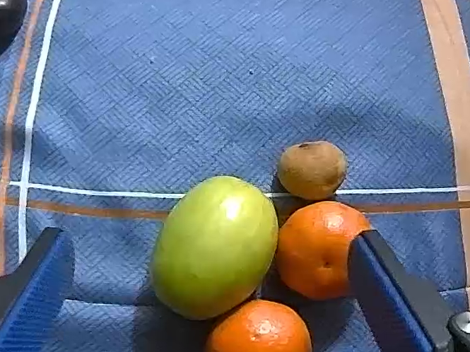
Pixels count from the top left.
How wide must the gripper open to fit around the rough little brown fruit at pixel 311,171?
approximately 2.6 cm
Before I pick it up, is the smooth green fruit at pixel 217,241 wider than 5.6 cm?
no
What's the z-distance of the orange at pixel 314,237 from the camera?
approximately 14.0 cm
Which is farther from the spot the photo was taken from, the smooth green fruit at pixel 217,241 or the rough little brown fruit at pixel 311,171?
the rough little brown fruit
